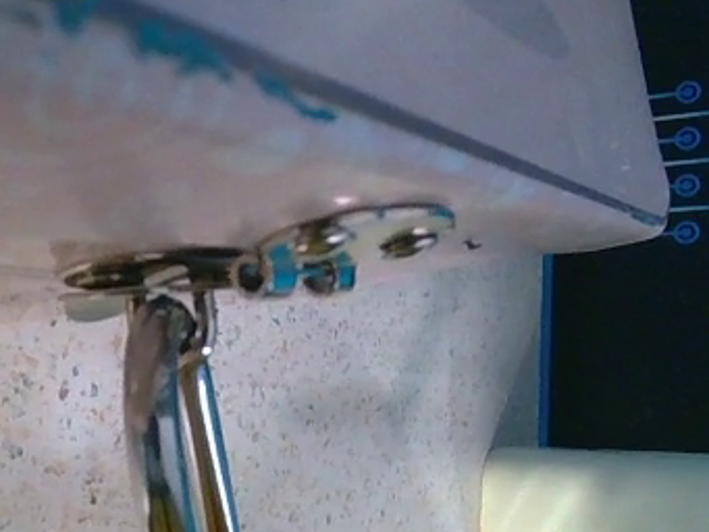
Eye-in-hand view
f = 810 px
Compute the norm of the vector from the surface at 595,341 to the surface at 46,331. In cm, please. Answer in a sentence.
Answer: The surface at 595,341 and the surface at 46,331 sit about 56.1 cm from each other.
What's the depth of the surface at 595,341 in this frame? In cm, please. Answer in a sentence.
Answer: The camera is separated from the surface at 595,341 by 66.7 cm.
Could you figure out which of the surface at 566,271 and the surface at 46,331 is farther away? Answer in a sentence.
Answer: Ranking the surface at 566,271 and the surface at 46,331 by depth, the farther comes out as the surface at 566,271.
how far is it the surface at 541,393 to the surface at 48,373
In cm, please. Answer in a sentence.
Answer: Going straight from the surface at 541,393 to the surface at 48,373 covers 53.7 cm.
Between the surface at 595,508 and the surface at 48,373, which is further from where the shot was taken? Answer in a sentence.
Answer: Of the surface at 48,373 and the surface at 595,508, the one sitting further away is the surface at 595,508.
